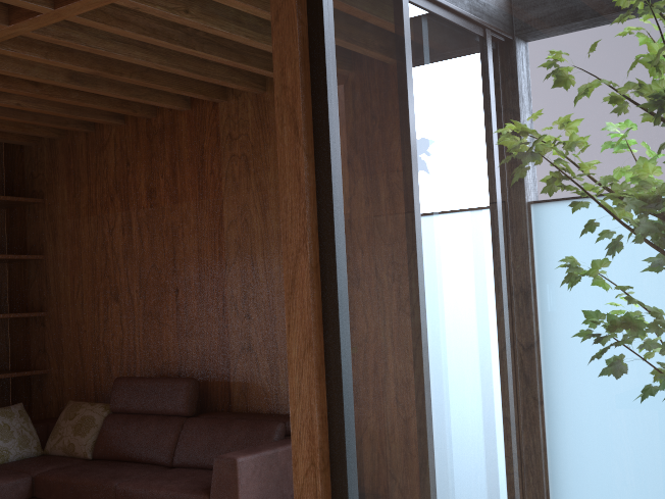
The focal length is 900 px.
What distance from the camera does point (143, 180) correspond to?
5.44 metres

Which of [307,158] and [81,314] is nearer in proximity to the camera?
[307,158]

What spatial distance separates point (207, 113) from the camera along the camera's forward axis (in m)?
5.15

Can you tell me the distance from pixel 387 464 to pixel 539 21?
51.2 inches

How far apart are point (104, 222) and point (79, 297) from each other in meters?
0.53

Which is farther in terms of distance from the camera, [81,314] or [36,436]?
[81,314]

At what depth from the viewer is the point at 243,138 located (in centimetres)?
500

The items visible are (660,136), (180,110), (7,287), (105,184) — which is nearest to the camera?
(660,136)

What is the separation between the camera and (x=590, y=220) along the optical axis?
2.32m

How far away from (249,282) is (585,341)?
286cm

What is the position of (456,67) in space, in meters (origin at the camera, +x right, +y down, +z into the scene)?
(0.34, -0.50, 2.53)

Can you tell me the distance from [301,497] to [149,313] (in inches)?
114

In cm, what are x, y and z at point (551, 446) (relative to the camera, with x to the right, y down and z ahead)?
(56, 51, 236)

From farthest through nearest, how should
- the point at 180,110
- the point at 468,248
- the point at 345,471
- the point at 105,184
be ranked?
the point at 105,184 > the point at 180,110 > the point at 345,471 > the point at 468,248

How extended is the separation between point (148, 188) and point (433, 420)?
330cm

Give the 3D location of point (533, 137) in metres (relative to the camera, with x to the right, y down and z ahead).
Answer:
(0.53, -0.29, 2.41)

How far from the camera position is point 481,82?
249cm

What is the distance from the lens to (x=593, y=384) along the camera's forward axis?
2.31 meters

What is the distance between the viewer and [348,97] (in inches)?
108

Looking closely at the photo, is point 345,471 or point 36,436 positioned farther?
point 36,436

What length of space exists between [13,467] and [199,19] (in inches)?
108

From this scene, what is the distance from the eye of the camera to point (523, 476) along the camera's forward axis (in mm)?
2402

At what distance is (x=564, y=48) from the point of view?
2.36 metres
